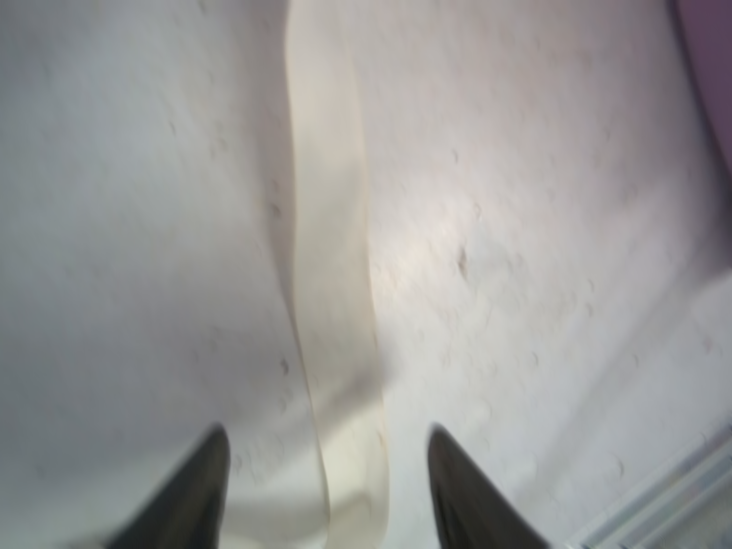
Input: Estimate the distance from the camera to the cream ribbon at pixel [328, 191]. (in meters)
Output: The cream ribbon at pixel [328, 191] appears at a camera distance of 0.088 m.
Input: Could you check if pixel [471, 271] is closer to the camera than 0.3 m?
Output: yes
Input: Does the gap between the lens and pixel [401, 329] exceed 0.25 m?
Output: no
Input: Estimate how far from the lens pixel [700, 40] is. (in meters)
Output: The depth of pixel [700, 40] is 0.107 m.
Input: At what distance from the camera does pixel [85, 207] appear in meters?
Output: The distance from the camera to pixel [85, 207] is 0.069 m.
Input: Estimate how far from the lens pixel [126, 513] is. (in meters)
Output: Measured from the camera, pixel [126, 513] is 0.097 m away.
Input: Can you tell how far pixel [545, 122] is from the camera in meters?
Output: The estimated depth of pixel [545, 122] from the camera is 0.104 m.
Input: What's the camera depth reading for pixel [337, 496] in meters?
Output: From where the picture was taken, pixel [337, 496] is about 0.125 m away.
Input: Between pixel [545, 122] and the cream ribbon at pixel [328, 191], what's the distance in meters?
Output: Between pixel [545, 122] and the cream ribbon at pixel [328, 191], the distance is 0.072 m.
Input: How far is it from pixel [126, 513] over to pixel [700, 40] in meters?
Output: A string stretched from pixel [126, 513] to pixel [700, 40] would measure 0.231 m.
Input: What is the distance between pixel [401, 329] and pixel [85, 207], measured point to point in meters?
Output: The vector from pixel [401, 329] to pixel [85, 207] has a length of 0.097 m.
